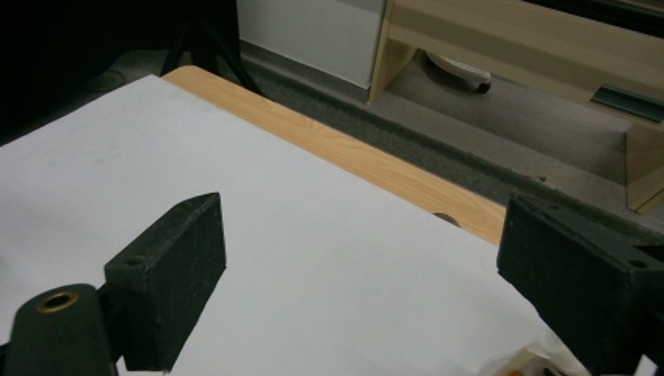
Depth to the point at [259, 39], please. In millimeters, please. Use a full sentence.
The camera is separated from the point at [259, 39] by 1686 mm.
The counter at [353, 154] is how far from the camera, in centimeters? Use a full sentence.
In camera coordinates, the counter at [353, 154] has a depth of 52.3 cm.
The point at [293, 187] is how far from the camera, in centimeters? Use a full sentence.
The depth of the point at [293, 187] is 44.6 cm.
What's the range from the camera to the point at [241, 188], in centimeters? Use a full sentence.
Relative to the camera, the point at [241, 188] sits at a depth of 43.6 cm.
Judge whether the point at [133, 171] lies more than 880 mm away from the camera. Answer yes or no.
No
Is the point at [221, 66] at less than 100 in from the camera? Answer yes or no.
Yes
